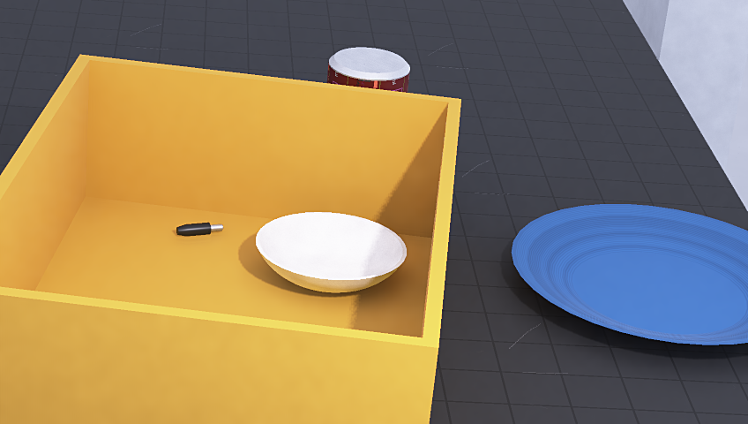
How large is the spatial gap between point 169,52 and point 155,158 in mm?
360

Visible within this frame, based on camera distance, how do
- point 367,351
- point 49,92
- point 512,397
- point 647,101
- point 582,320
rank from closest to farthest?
point 367,351 < point 512,397 < point 582,320 < point 49,92 < point 647,101

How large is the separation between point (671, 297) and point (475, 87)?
442 millimetres

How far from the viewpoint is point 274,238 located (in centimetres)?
139.4

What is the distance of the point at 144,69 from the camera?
1.418m

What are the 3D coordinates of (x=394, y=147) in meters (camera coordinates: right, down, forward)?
(0.016, -0.051, 1.429)

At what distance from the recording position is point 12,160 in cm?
123.5

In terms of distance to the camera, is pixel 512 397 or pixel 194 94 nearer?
pixel 512 397

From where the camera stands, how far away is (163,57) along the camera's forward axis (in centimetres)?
177.5

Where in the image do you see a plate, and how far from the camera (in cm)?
(641, 270), 143.9 cm

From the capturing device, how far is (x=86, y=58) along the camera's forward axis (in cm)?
142.0

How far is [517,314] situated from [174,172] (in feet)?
0.987

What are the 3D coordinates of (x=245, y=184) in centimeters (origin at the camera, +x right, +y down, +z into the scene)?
(-10.2, -2.2, 145.2)

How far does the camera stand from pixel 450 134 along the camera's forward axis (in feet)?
4.431

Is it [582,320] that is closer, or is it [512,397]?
[512,397]

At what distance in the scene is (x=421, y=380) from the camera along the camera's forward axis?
106.6 centimetres

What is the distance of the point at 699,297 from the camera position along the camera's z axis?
140.7cm

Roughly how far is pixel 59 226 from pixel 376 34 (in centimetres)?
60.1
